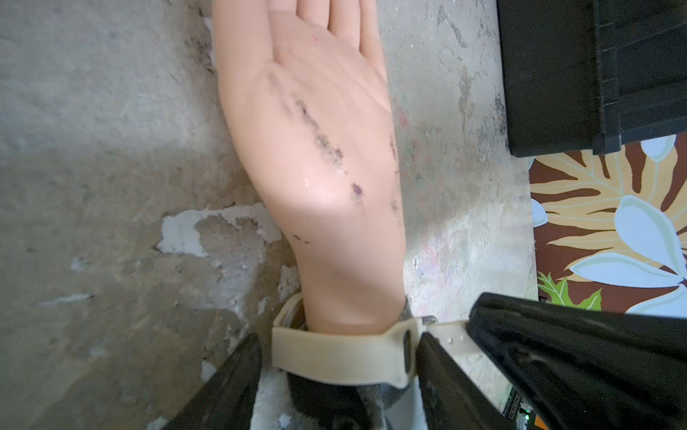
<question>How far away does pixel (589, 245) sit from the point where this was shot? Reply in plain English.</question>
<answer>The camera is separated from pixel (589, 245) by 48.5 cm.</answer>
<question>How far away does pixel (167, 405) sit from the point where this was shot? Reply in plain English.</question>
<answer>The camera is separated from pixel (167, 405) by 8.3 cm.</answer>
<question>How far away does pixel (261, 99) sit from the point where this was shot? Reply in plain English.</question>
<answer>The camera is separated from pixel (261, 99) by 7.1 cm.</answer>
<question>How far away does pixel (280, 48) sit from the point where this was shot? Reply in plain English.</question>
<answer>The camera is separated from pixel (280, 48) by 8.2 cm.</answer>
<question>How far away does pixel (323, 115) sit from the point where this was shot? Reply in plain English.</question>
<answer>The camera is separated from pixel (323, 115) by 7.9 cm.</answer>
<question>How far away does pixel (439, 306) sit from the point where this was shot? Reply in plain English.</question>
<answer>The camera is separated from pixel (439, 306) by 21.5 cm.</answer>
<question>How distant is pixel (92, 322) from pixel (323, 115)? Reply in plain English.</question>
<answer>Straight-line distance, pixel (323, 115) to pixel (92, 322): 9.2 cm.</answer>
